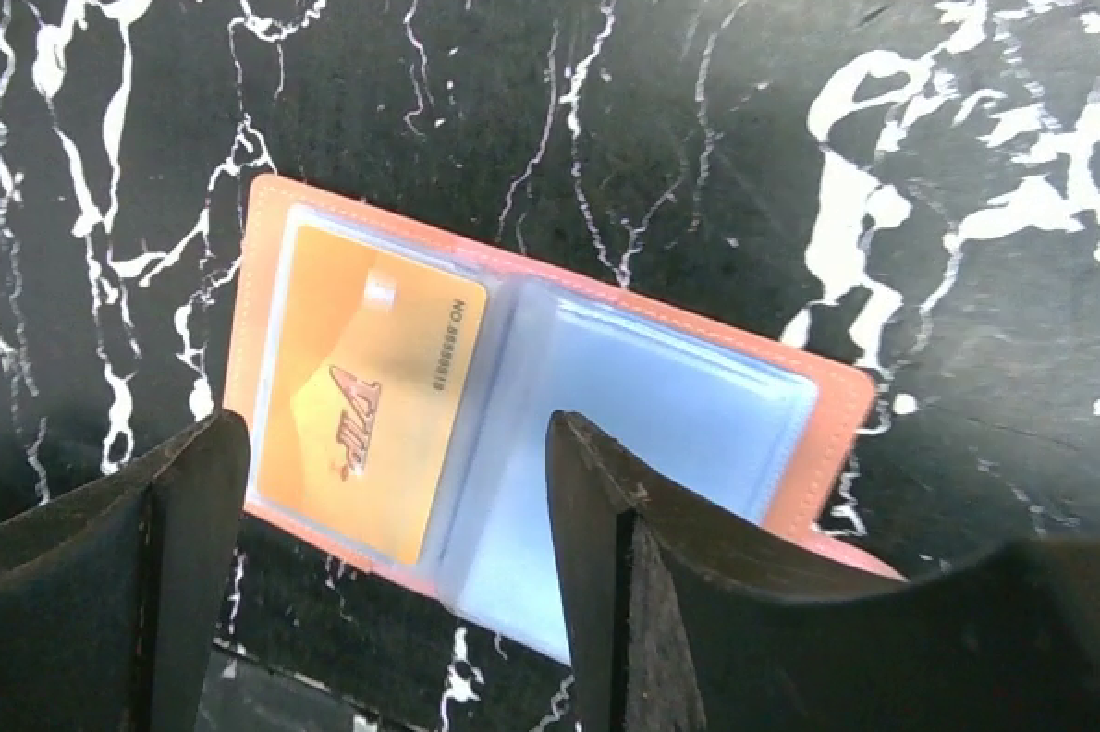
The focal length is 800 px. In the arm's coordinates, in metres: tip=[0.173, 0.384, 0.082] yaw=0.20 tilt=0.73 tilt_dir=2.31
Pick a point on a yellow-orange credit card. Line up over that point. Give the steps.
Yellow-orange credit card: pixel (372, 387)
Going straight down, the gripper lands at: (495, 349)
Offset right in the image ≈ -0.034 m
Offset up in the image ≈ -0.013 m
Image right, in the arm's axes = (cos(yaw), sin(yaw)) = (cos(0.20), sin(0.20)) = (0.980, 0.199)
Image up, in the arm's axes = (-sin(yaw), cos(yaw)) = (-0.199, 0.980)
Move = offset right × image right + offset up × image up = -0.034 × (0.980, 0.199) + (-0.013) × (-0.199, 0.980) = (-0.031, -0.020) m
New position = tip + move = (0.173, 0.384) + (-0.031, -0.020) = (0.142, 0.364) m
Distance to move = √((-0.031)² + (-0.020)²) = 0.037 m
Lined up to begin with (within 0.02 m)? 0.037 ≥ 0.02, so no
